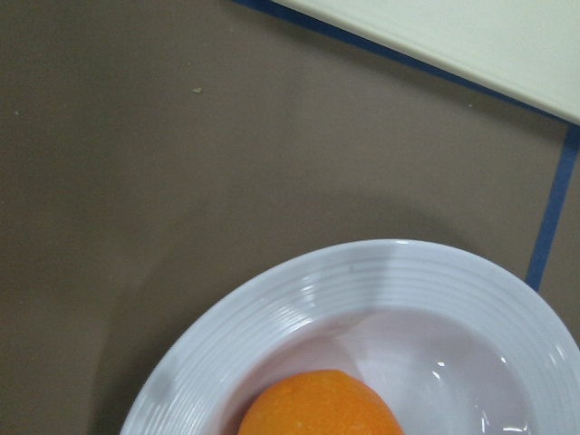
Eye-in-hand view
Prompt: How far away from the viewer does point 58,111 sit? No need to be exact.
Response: That's 18 centimetres.

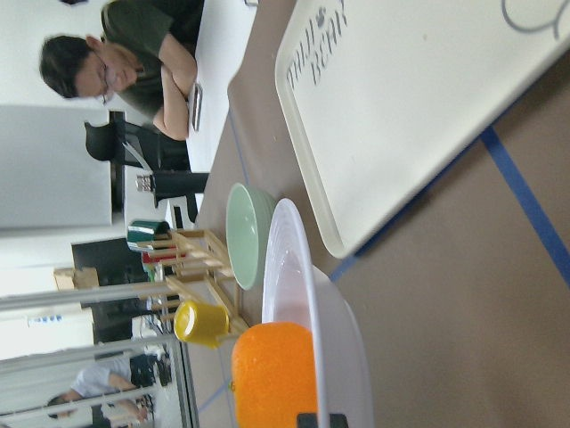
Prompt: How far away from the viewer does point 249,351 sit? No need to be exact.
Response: That's 21 centimetres.

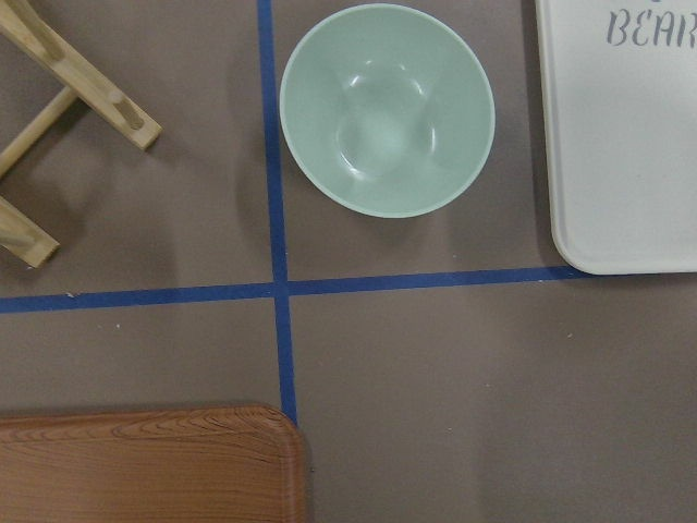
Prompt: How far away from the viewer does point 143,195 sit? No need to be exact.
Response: That's 35 centimetres.

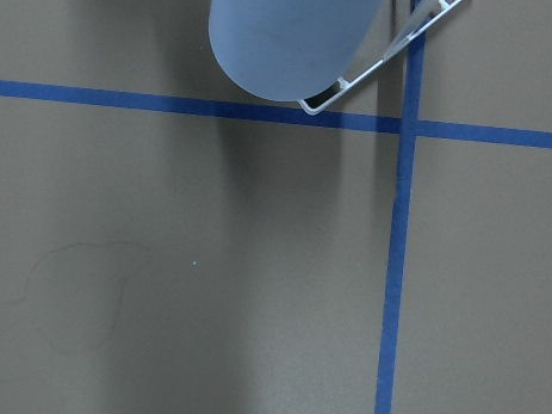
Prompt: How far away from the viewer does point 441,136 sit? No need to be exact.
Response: That's 35 centimetres.

